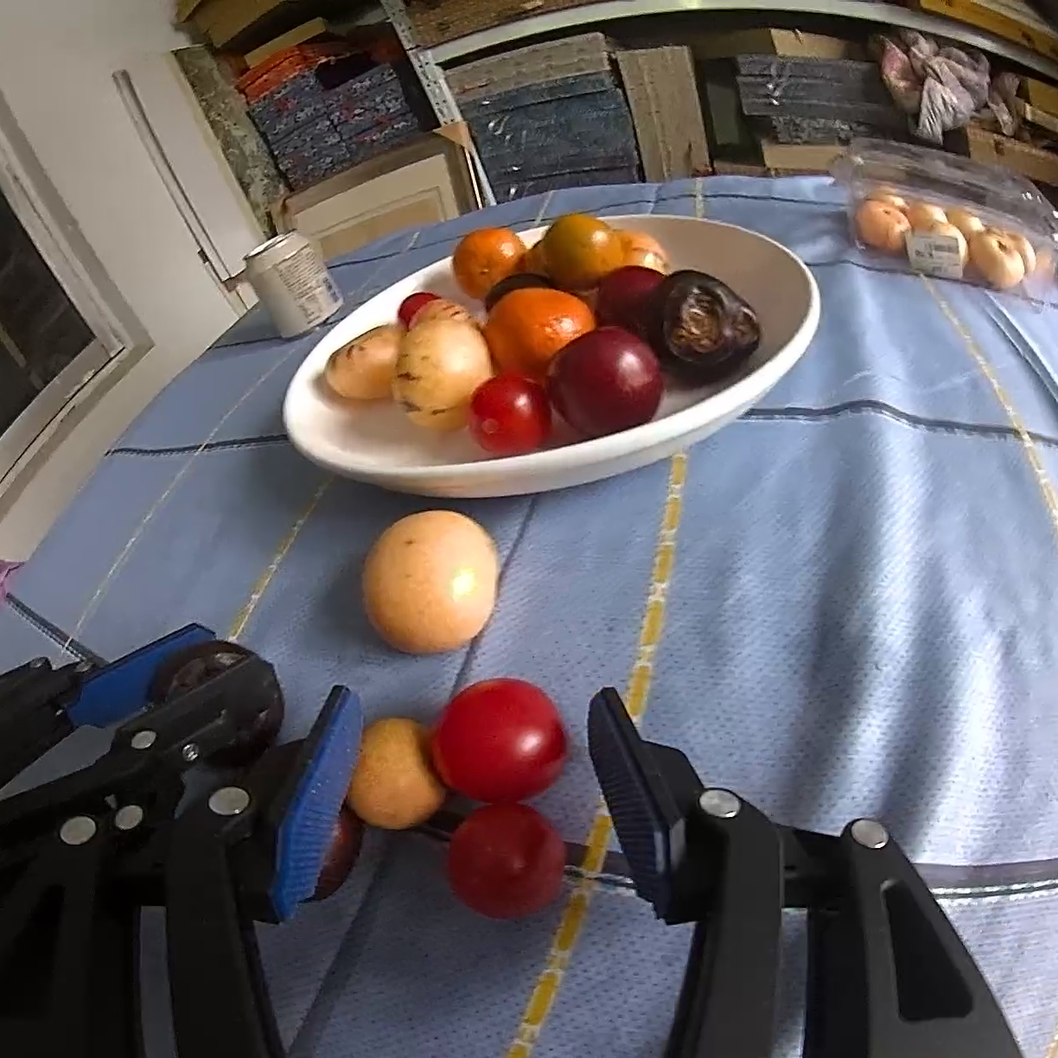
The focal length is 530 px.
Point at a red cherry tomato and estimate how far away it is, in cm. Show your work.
Pixel: (497, 739)
Endpoints: (432, 740), (565, 740)
Size in the image = 565 - 432 = 133 px
True size ≈ 3.0 cm
Distance from the camera = focal length * true size / size in the image = 530 * 3.0 / 133 = 12.0 cm
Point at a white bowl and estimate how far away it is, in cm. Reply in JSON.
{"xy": [367, 442], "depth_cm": 22.7}
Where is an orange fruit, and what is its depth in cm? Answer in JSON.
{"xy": [531, 325], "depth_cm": 19.1}
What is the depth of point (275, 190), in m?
1.264
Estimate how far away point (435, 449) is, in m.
0.213
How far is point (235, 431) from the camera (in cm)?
33.4
